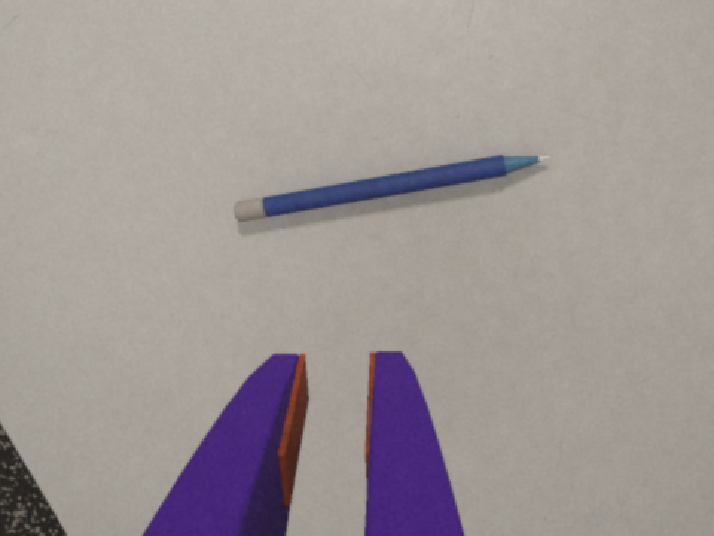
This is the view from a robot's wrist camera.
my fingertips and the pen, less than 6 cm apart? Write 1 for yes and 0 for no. 0
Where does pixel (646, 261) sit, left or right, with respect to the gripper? right
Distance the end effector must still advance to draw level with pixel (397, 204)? 13.8 cm
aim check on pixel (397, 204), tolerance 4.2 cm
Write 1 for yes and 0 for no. 1
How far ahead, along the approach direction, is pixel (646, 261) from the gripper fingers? 13.3 cm
